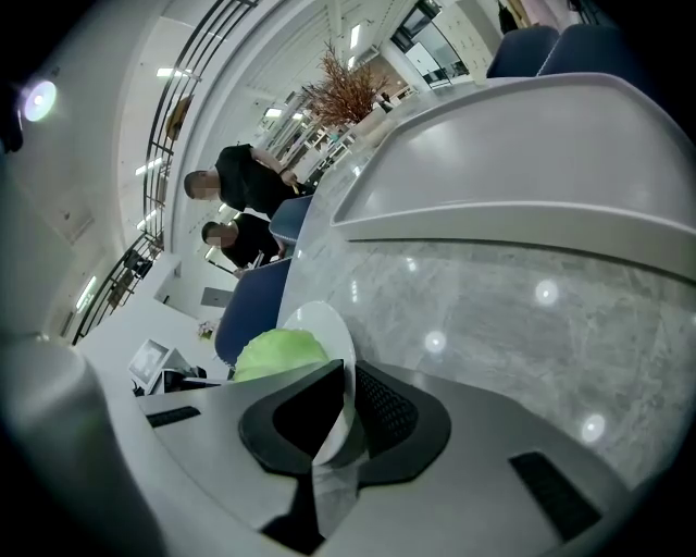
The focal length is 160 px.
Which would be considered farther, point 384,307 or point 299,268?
point 299,268

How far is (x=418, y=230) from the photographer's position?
120mm

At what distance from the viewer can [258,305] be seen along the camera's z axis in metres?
0.426

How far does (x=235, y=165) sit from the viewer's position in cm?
81.5

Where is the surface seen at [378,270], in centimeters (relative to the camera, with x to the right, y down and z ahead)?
(2.8, -1.3, 15.4)

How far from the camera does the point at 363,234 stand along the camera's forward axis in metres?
0.176

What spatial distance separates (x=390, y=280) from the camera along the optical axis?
0.137 m

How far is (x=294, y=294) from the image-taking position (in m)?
0.290

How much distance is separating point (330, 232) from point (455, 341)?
0.883 feet

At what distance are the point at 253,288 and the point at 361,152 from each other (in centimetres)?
54.5

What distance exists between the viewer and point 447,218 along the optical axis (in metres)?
0.094

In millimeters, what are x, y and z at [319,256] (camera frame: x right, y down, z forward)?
(-52, -50, 284)

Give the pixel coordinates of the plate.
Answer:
(330, 333)

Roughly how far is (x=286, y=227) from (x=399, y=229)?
600 mm

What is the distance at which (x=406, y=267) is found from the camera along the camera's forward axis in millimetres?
131

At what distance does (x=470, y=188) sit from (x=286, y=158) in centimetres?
274.3

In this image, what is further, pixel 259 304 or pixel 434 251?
pixel 259 304

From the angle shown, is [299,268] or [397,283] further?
[299,268]
